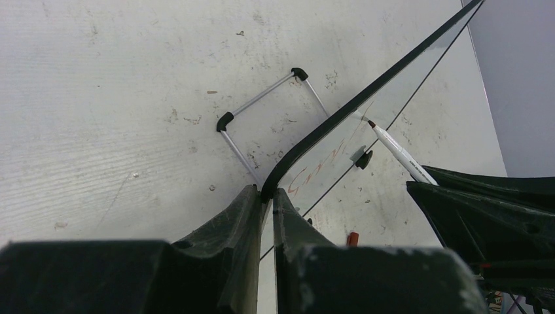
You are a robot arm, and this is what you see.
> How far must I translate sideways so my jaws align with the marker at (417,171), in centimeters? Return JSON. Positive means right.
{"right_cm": 12.0}
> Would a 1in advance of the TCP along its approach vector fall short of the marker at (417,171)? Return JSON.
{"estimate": true}
